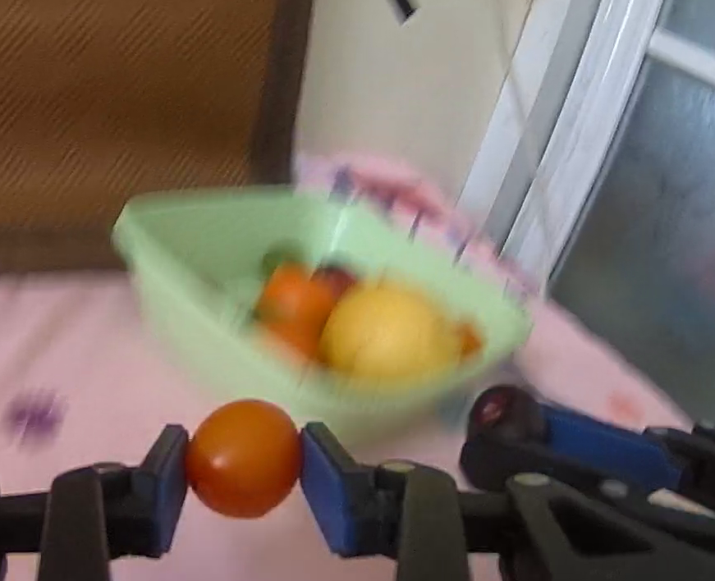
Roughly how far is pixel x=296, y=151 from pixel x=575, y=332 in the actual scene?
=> 267 millimetres
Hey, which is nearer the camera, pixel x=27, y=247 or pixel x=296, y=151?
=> Pixel x=27, y=247
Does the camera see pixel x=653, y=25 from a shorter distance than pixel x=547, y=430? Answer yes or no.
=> No
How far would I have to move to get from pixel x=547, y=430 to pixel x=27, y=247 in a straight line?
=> 284 millimetres
